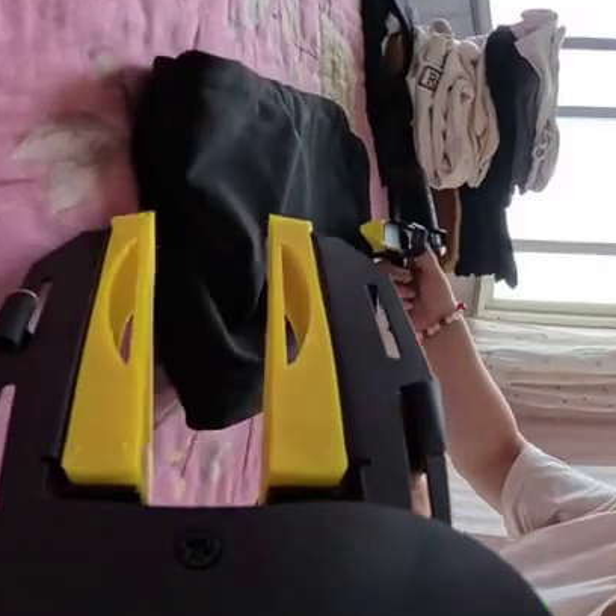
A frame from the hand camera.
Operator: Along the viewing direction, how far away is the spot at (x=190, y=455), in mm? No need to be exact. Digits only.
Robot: 277
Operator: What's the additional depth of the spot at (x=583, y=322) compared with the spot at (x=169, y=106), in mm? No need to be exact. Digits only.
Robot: 2142
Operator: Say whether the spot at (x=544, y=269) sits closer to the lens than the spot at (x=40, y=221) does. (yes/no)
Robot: No
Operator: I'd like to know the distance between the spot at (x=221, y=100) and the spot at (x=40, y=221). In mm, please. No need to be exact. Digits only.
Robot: 107
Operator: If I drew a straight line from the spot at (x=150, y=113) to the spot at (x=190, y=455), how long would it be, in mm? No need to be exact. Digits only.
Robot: 217
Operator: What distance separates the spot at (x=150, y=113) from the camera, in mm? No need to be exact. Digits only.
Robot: 181
